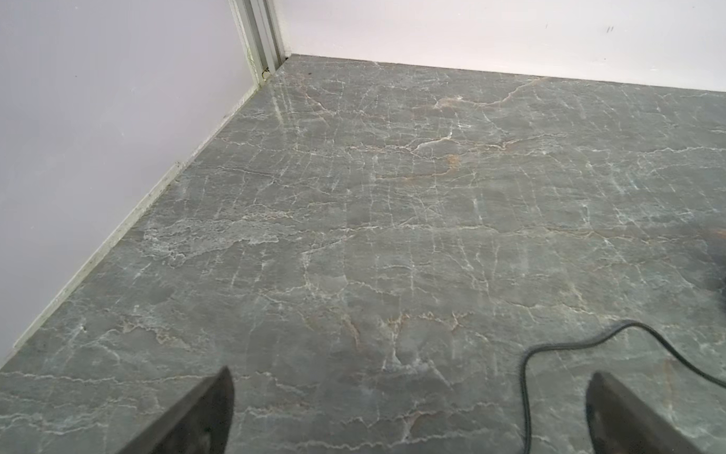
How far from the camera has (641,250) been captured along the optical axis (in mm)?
217

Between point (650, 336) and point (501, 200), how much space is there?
11.7cm

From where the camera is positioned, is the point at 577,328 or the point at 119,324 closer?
the point at 577,328

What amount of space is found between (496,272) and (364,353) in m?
0.093

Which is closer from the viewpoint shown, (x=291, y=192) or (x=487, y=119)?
(x=291, y=192)

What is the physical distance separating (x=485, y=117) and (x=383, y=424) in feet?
0.849

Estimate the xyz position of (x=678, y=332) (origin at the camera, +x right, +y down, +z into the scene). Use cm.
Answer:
(17.5, 5.4, 18.5)

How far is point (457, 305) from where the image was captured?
0.210m

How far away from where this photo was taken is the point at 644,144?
280mm

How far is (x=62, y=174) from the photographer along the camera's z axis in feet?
0.921

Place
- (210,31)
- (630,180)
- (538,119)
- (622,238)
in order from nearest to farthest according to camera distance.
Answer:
(622,238) → (630,180) → (538,119) → (210,31)

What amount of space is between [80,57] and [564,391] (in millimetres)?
376

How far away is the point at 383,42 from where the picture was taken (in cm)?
41.5

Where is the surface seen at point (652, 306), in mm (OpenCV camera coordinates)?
(169, 43, 195)

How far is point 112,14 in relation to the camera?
11.39 inches

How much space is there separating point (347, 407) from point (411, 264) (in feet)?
0.280

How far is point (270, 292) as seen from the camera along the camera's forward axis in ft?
0.756

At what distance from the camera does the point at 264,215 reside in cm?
27.1

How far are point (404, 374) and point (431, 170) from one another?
0.496ft

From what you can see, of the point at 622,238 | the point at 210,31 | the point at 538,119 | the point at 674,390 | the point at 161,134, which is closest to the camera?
the point at 674,390

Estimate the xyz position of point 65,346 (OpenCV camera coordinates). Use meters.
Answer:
(-0.164, 0.060, 0.223)

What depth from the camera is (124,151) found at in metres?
0.321

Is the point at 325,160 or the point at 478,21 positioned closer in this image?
the point at 325,160
